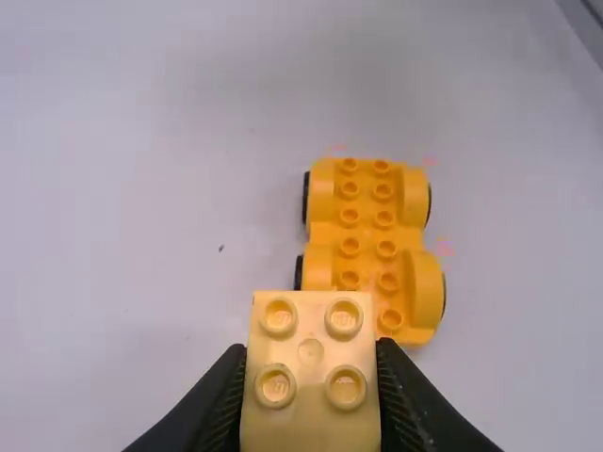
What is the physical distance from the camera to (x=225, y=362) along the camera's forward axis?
3.11 inches

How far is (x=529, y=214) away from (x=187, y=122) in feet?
0.690

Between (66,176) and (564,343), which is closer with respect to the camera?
(564,343)

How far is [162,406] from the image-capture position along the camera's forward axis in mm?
143

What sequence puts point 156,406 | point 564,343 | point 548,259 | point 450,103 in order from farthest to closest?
point 450,103
point 548,259
point 564,343
point 156,406

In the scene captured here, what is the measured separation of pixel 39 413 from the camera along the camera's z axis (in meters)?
0.139

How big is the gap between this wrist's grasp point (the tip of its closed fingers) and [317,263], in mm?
55

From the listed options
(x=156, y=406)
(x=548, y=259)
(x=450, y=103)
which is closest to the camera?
(x=156, y=406)

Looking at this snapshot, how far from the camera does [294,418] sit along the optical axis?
0.081 m

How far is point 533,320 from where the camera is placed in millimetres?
168

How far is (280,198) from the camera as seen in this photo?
202 mm

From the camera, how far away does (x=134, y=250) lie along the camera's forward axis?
180mm

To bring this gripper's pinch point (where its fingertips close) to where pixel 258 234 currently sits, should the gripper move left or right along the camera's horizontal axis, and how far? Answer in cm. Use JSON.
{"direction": "left", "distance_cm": 2.7}

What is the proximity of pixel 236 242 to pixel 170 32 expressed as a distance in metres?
0.206

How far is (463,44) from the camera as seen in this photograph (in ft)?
0.969

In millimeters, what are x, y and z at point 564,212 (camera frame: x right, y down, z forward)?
(143, -10, 204)

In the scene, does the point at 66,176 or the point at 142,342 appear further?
the point at 66,176

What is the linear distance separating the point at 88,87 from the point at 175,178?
110mm

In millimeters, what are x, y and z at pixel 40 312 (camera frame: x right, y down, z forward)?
(-119, 37, 161)

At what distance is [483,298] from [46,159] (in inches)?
9.78

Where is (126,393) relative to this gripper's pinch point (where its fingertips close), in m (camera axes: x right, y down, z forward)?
(-0.073, 0.030, 0.050)

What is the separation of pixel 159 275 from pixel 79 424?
6.5cm

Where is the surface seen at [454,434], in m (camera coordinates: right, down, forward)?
(0.021, 0.030, 0.054)

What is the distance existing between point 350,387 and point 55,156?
218 millimetres

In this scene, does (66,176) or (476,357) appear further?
(66,176)

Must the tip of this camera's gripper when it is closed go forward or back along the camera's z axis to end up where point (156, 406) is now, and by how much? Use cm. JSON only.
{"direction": "forward", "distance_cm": 4.8}

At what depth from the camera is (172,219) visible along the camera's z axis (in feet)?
0.625
